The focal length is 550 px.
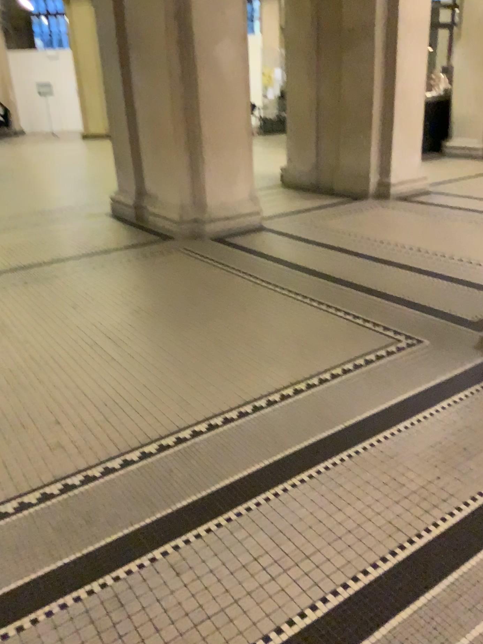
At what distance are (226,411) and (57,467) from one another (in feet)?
2.46

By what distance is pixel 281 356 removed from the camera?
295 cm

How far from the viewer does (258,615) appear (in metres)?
1.52

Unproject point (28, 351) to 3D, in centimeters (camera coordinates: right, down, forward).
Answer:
(-122, 17, 317)

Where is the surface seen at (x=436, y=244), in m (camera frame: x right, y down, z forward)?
(1.67, -0.67, 4.75)

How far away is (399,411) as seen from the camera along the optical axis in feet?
7.91

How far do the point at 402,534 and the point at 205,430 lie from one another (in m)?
0.92

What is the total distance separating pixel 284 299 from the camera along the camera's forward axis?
374cm

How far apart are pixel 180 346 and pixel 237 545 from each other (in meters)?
1.53

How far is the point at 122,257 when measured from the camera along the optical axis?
4.80m

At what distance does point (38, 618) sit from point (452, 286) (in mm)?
3251

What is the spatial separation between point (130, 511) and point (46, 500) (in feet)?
1.06

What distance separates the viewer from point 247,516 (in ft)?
6.15

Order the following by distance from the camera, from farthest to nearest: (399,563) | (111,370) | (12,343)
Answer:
(12,343), (111,370), (399,563)

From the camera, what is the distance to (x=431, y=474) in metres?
2.03

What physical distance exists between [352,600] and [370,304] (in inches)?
89.3

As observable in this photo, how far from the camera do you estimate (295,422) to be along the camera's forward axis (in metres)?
2.39

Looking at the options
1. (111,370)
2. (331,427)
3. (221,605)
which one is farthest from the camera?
(111,370)

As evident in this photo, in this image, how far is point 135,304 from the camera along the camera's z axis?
3796 millimetres

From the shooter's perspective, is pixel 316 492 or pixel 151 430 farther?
pixel 151 430

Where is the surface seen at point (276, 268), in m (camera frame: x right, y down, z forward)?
(0.28, -0.43, 4.37)

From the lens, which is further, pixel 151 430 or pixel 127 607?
pixel 151 430

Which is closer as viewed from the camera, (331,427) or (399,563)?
(399,563)
